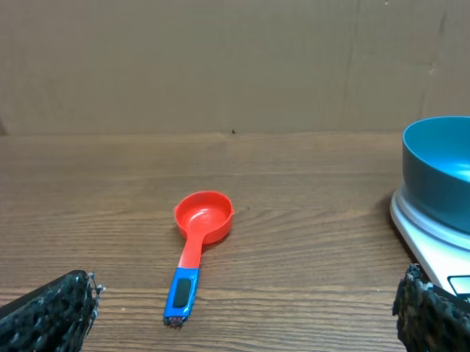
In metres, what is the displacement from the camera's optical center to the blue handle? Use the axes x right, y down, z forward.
[-0.058, 0.103, 0.273]
